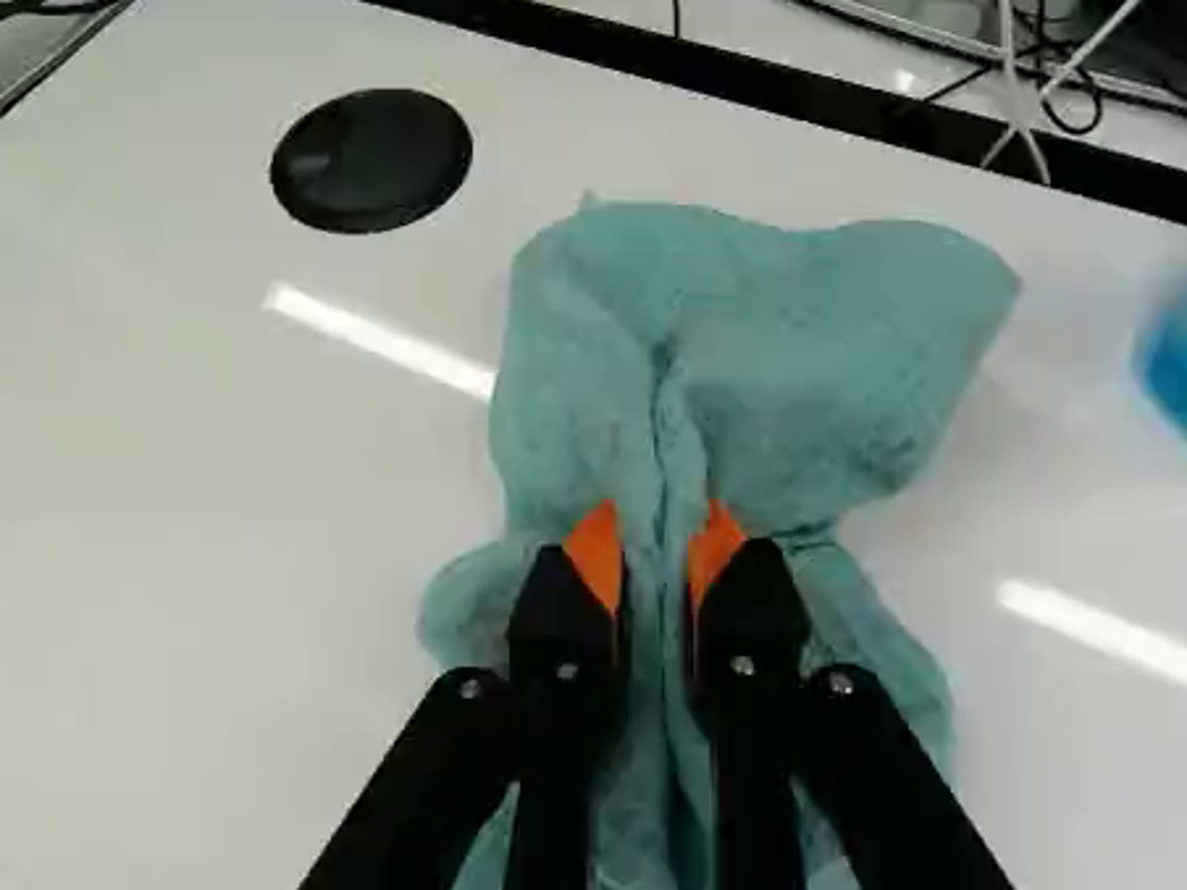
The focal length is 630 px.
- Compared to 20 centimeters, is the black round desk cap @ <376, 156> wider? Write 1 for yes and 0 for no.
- 0
